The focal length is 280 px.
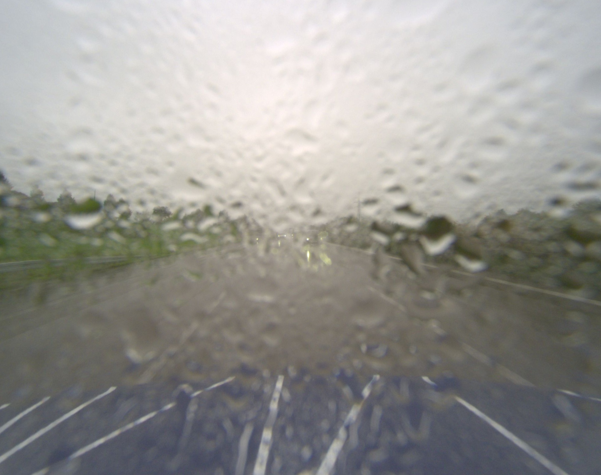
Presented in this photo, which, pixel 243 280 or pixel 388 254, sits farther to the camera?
pixel 388 254

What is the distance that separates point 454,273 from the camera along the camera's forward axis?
34.3ft

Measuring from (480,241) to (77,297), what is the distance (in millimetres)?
13582

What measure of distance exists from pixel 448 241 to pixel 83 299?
13872mm

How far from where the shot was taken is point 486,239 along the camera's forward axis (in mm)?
11746

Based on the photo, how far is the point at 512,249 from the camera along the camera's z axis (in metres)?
11.2

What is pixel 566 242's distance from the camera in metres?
8.28

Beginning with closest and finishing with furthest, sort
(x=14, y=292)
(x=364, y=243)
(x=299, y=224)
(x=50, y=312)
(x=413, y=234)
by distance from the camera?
(x=299, y=224) → (x=50, y=312) → (x=14, y=292) → (x=413, y=234) → (x=364, y=243)

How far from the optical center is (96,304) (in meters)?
6.65

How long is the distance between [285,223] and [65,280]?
37.6 ft

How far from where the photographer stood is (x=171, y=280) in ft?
32.5

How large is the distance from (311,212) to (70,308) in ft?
21.5

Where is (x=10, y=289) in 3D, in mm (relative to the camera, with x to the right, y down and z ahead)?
(-9095, 1631, 8203)

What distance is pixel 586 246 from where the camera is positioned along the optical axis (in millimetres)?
7454

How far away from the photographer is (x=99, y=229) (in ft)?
150

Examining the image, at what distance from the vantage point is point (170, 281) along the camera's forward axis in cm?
978

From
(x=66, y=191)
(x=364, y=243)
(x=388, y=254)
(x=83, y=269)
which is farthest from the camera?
(x=66, y=191)

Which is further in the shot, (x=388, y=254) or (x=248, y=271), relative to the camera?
(x=388, y=254)

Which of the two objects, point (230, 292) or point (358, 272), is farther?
point (358, 272)

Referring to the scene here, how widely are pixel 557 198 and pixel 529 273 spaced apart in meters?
2.27

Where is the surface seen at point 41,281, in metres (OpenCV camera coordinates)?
(-9.42, 1.60, 9.58)

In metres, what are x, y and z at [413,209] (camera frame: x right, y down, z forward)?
(0.97, -0.24, 2.52)

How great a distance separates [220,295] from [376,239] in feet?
58.2
